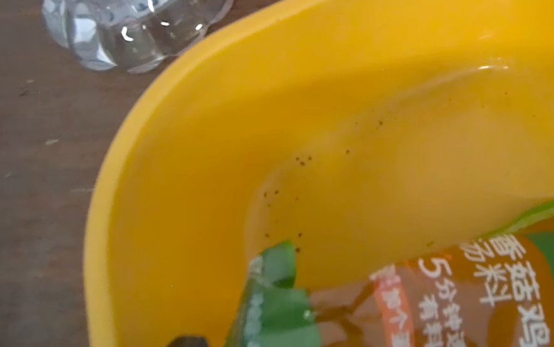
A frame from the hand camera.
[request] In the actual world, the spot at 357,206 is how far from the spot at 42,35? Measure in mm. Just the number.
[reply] 178
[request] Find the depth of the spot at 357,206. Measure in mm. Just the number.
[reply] 162
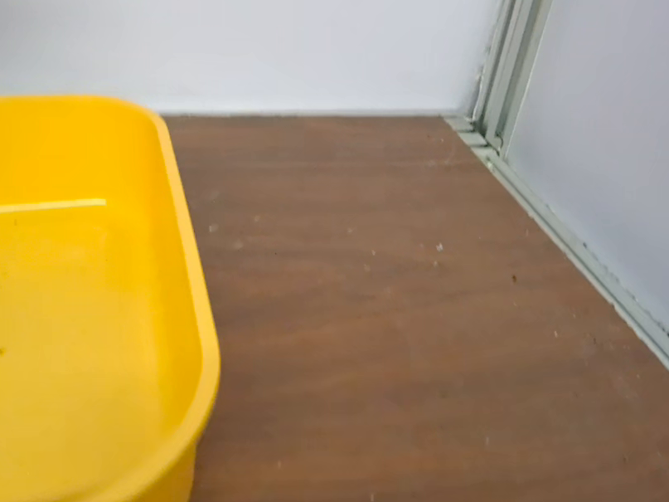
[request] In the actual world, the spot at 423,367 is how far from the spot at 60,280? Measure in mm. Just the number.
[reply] 197
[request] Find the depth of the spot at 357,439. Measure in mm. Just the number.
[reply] 246
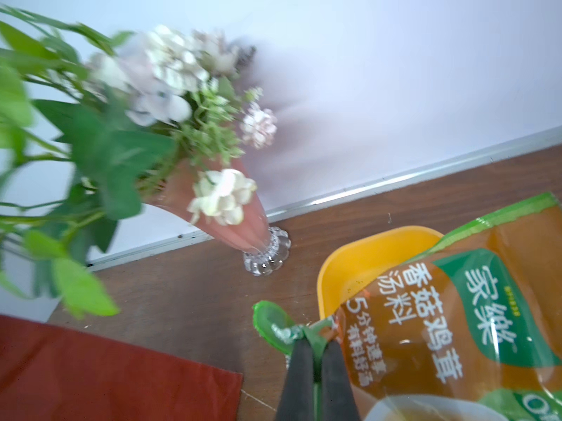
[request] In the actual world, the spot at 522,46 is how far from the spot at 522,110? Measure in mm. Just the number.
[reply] 99
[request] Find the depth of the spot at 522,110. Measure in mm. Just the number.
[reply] 329
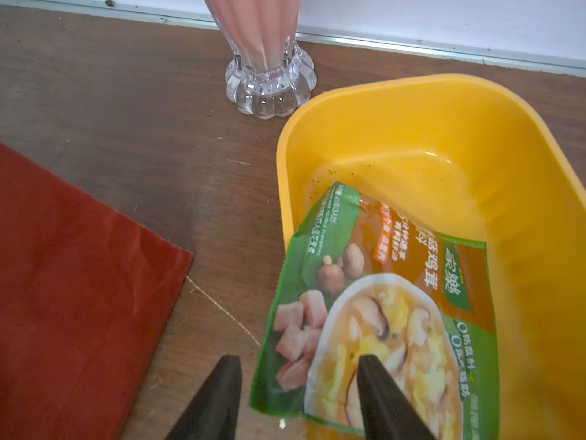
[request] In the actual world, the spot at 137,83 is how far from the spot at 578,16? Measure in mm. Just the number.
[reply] 461
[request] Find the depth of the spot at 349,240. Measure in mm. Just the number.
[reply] 131
